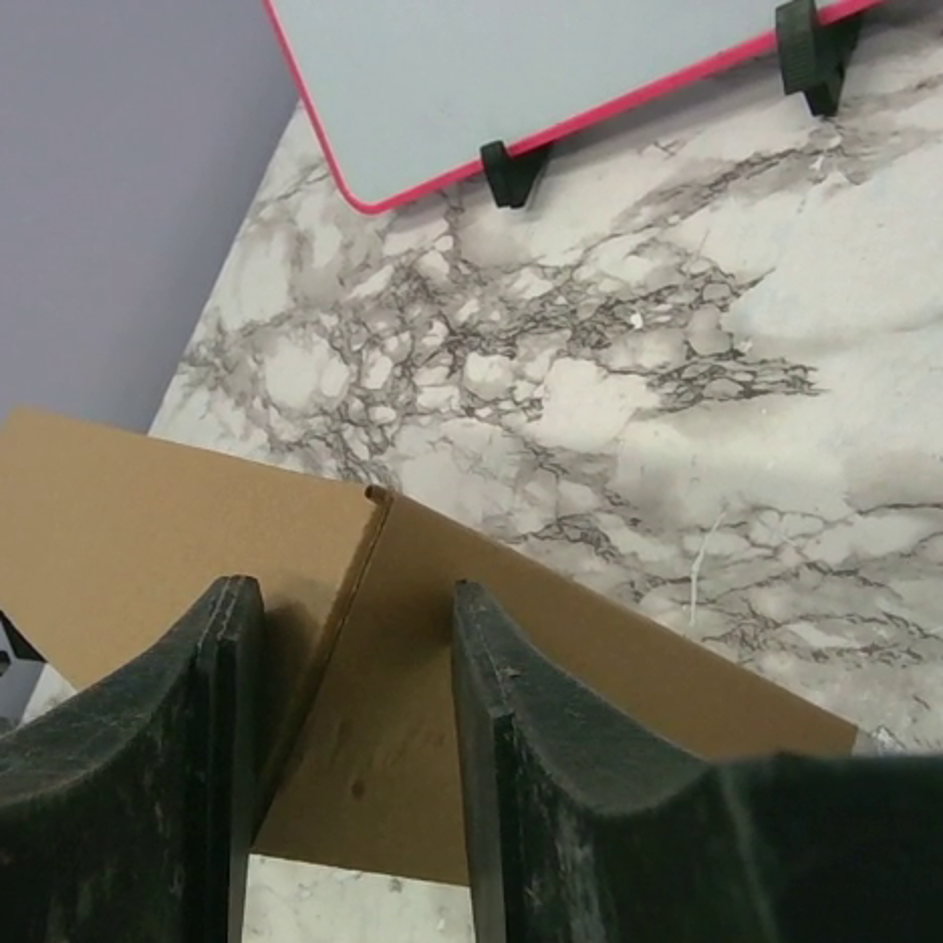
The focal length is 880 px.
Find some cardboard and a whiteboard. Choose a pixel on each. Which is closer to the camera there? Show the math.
Cardboard: pixel (121, 514), depth ≈ 21.3 cm
Whiteboard: pixel (432, 79), depth ≈ 44.3 cm
Compare the depths: 21.3 < 44.3
Closer: cardboard
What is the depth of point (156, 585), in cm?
18.4
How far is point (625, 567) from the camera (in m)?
0.323
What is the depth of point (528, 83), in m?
0.404
